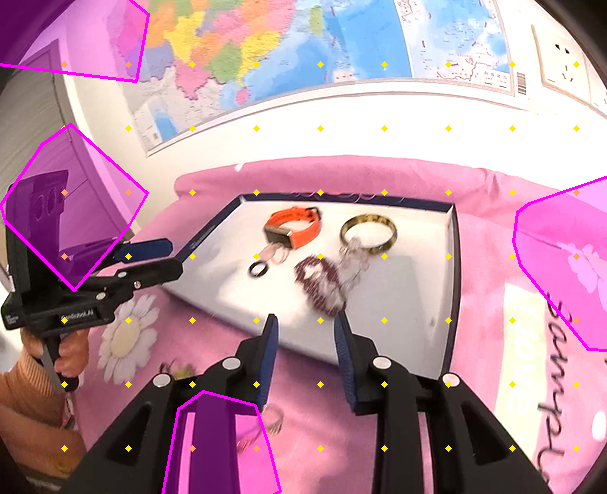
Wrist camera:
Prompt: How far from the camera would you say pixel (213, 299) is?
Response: 234 mm

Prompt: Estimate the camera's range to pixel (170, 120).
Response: 436 mm

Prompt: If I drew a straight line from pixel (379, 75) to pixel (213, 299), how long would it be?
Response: 337 mm

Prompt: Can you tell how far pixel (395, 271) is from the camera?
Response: 201 mm

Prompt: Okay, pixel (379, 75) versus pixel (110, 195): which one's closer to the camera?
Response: pixel (379, 75)

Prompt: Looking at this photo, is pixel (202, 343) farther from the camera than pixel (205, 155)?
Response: no

